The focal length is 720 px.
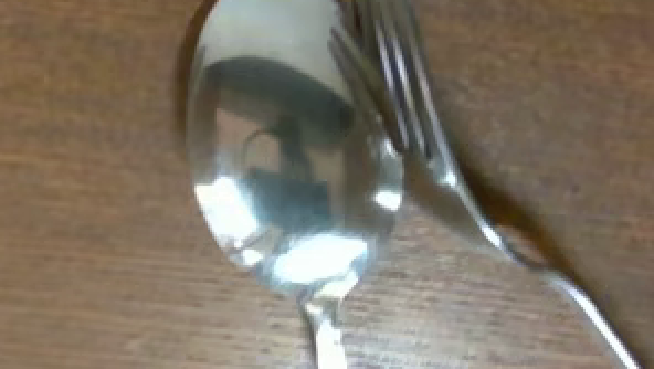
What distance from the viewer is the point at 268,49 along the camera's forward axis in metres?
0.147

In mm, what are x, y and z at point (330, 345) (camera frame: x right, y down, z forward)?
(0, 38, 172)

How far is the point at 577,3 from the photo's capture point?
15.6 cm

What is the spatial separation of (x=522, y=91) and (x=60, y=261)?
0.347 ft

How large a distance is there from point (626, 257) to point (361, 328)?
61 mm

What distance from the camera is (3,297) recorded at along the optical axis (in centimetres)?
15.3

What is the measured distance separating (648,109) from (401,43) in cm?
5.5

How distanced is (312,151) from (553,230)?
57mm

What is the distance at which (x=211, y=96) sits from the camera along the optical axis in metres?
0.148

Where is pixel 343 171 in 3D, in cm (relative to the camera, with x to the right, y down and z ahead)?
(0.3, -0.3, 15.9)

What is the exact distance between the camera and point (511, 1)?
6.05 inches

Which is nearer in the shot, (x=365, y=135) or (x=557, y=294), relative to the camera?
(x=365, y=135)

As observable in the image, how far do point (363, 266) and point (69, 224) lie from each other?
67 mm

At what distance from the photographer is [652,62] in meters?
0.163

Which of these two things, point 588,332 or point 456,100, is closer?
point 456,100

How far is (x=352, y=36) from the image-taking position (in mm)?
150

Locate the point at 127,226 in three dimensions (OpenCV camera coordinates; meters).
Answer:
(-0.044, 0.009, 0.154)

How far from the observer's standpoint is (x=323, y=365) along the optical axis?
0.173m

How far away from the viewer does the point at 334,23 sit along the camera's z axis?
14.8 centimetres

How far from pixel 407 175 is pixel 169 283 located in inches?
2.28

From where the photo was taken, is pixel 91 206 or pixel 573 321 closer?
pixel 91 206
